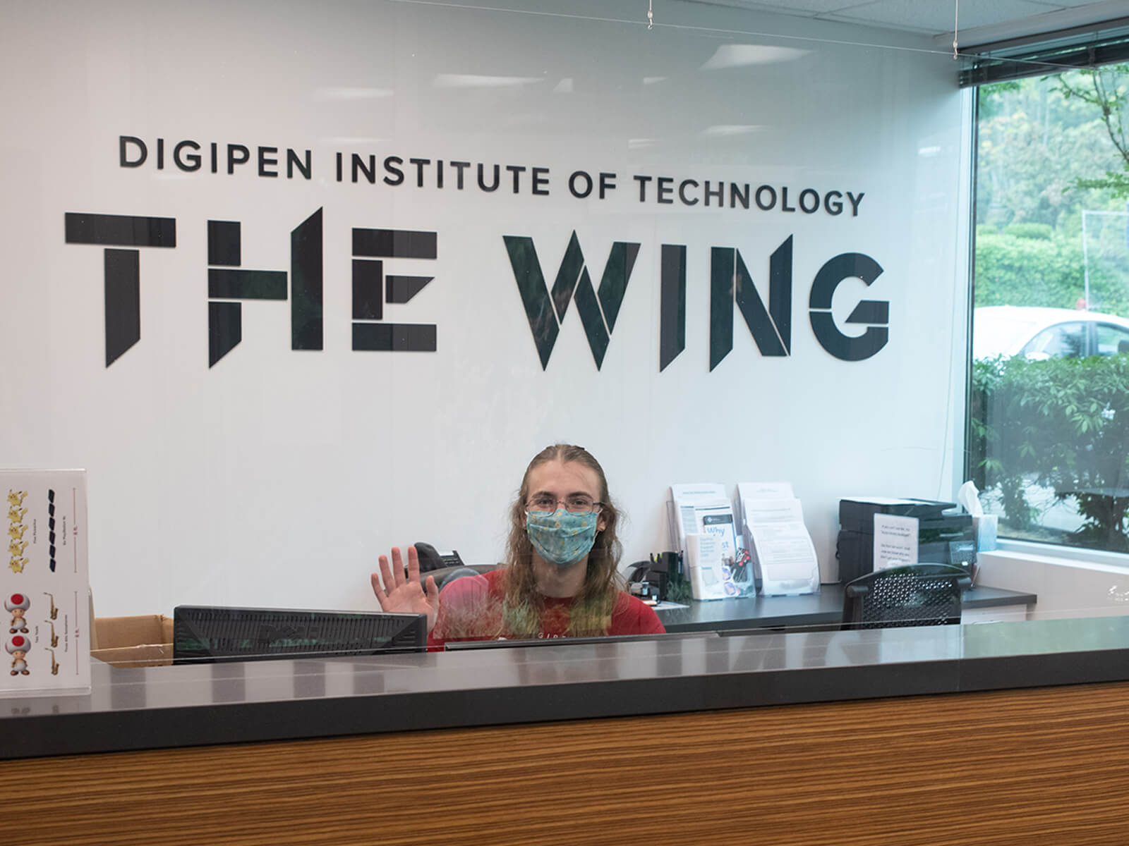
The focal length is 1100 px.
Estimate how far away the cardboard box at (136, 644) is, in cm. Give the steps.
Edge pixels: (91, 642), (172, 640)
Real span: about 15.3 cm
Apparent span = sqrt((172 - 91)^2 + (642 - 640)^2) = 81 px
Distance from the camera = focal length * real span / apparent span = 1100 * 15.3 / 81 = 207.8 cm
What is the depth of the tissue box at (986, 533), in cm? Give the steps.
Edge pixels: (985, 514), (989, 551)
Real span: about 11.8 cm
Apparent span = sqrt((989 - 985)^2 + (551 - 514)^2) = 37 px
Distance from the camera = focal length * real span / apparent span = 1100 * 11.8 / 37 = 350.8 cm
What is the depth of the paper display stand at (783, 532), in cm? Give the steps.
Edge pixels: (764, 482), (791, 595)
Real span: about 35.7 cm
Apparent span = sqrt((791 - 764)^2 + (595 - 482)^2) = 116 px
Distance from the camera = focal length * real span / apparent span = 1100 * 35.7 / 116 = 338.5 cm
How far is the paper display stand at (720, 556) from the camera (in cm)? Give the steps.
Edge pixels: (690, 484), (728, 597)
Real span: about 35.5 cm
Apparent span = sqrt((728 - 690)^2 + (597 - 484)^2) = 119 px
Distance from the camera = focal length * real span / apparent span = 1100 * 35.5 / 119 = 328.2 cm
